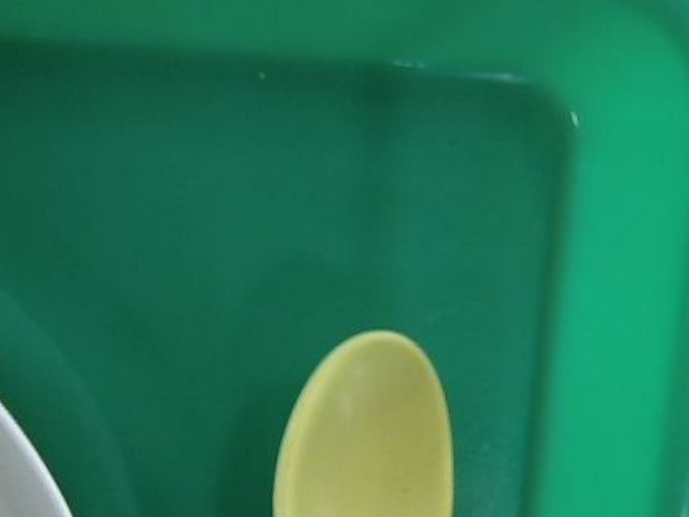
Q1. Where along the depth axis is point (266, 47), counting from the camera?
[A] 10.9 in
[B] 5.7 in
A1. B

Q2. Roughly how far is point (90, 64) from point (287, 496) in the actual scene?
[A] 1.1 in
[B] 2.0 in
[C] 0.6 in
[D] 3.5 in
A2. D

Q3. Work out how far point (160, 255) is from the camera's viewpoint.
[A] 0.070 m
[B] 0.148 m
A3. B

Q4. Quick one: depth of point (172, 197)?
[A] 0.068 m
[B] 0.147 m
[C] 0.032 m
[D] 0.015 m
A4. B

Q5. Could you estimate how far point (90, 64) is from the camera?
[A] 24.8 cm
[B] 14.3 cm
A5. B

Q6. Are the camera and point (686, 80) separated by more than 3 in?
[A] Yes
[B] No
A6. A

